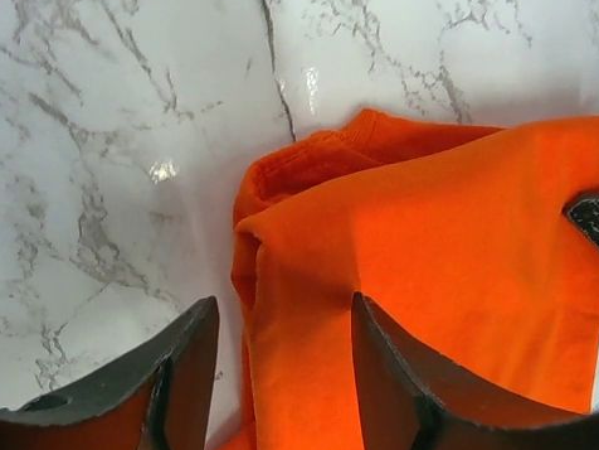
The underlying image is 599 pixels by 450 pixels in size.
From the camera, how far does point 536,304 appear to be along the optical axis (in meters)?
0.23

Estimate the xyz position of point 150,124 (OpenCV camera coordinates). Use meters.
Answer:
(-0.044, -0.029, 0.144)

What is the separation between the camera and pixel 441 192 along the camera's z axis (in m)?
0.16

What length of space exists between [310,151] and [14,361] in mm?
111

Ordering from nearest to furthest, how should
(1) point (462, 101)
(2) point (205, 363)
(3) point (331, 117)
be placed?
1. (2) point (205, 363)
2. (3) point (331, 117)
3. (1) point (462, 101)

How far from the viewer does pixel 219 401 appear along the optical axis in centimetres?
17.8

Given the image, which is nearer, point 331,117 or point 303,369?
point 303,369

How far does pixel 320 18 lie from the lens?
6.55 inches

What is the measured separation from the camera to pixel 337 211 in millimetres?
141

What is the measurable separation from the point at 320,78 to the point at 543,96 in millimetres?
126

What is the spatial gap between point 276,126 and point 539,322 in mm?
158

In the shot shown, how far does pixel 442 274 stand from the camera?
0.573ft

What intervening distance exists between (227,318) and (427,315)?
7.2 cm

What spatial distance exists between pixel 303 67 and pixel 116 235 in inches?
3.21

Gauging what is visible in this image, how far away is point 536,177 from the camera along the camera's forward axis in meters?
0.20

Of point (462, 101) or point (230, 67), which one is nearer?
point (230, 67)

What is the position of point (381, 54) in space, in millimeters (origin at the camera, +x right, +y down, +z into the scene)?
(30, -62, 182)

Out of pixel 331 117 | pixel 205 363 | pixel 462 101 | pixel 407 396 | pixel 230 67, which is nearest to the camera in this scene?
pixel 407 396

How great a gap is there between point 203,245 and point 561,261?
16.9 centimetres

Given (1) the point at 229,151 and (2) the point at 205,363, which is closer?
(2) the point at 205,363

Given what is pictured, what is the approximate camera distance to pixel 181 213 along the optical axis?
155 mm

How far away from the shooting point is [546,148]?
0.20 metres

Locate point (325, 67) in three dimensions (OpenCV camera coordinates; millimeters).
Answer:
(9, -54, 171)
